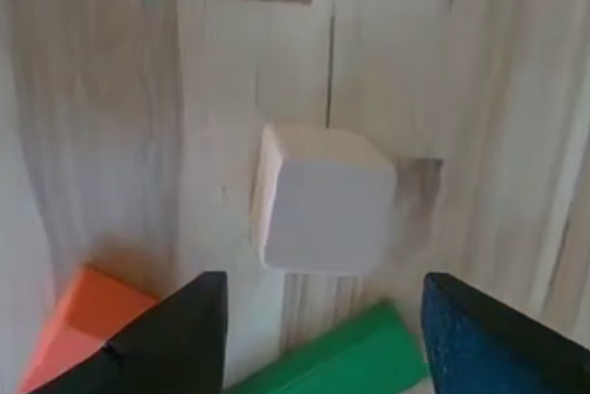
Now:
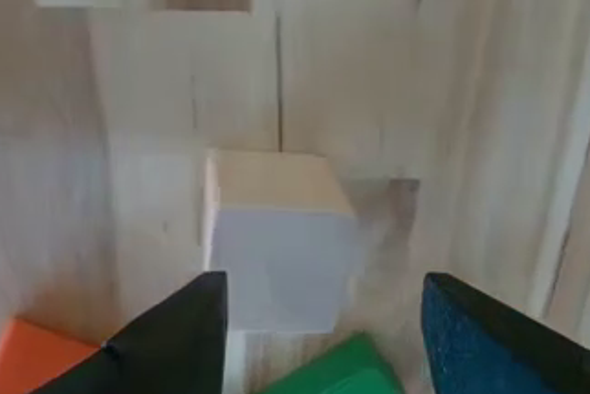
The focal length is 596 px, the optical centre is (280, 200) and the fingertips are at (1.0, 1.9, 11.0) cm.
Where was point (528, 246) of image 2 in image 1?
[535, 229]
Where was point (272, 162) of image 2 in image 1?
[319, 135]
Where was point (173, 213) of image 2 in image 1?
[231, 179]
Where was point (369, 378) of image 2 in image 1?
[389, 337]
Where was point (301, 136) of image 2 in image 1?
[345, 118]
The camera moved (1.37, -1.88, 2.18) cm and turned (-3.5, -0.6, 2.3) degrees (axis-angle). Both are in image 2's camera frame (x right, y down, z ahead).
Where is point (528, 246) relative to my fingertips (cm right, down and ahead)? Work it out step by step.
Same point in image 1: (535, 229)
Lens distortion: small
With the camera's turn undone = (535, 229) rotated by (3.5, 0.6, -2.3) degrees = (542, 182)
Disparity in y = 182 - 246 = -64 px
Pixels from centre = 182 - 200 = -18 px
Depth = (focal length * move down - pixels from centre * move ahead) / disparity = (596 * (-1.88) - (-18) * 2.18) / (-64) = (-1120.48 - (-39.24)) / (-64) = -1081.24 / (-64) = 16.9 cm
Right of the camera = (x - centre x) * depth / focal length = (528 - 280) * 16.9 / 596 = 7.0 cm
Down from the camera = (y - centre y) * depth / focal length = (246 - 200) * 16.9 / 596 = 1.3 cm
Offset = (right, down, depth) - fingertips = (7.0, 1.3, 16.9) - (1.0, 1.9, 11.0) = (6.0, -0.6, 5.9) cm
Would the fingertips close on that exact spot? no
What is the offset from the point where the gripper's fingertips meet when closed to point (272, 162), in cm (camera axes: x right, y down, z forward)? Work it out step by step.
Same point in image 1: (319, 135)
Lens distortion: small
With the camera's turn undone = (319, 135) rotated by (3.5, 0.6, -2.3) degrees = (322, 96)
Disparity in y = 96 - 162 = -66 px
Pixels from centre = 96 - 200 = -104 px
Depth = (focal length * move down - pixels from centre * move ahead) / disparity = (596 * (-1.88) - (-104) * 2.18) / (-66) = (-1120.48 - (-226.72)) / (-66) = -893.76 / (-66) = 13.5 cm
Right of the camera = (x - centre x) * depth / focal length = (272 - 280) * 13.5 / 596 = -0.2 cm
Down from the camera = (y - centre y) * depth / focal length = (162 - 200) * 13.5 / 596 = -0.9 cm
Offset = (right, down, depth) - fingertips = (-0.2, -0.9, 13.5) - (1.0, 1.9, 11.0) = (-1.2, -2.8, 2.5) cm
Would the fingertips close on that exact spot? no
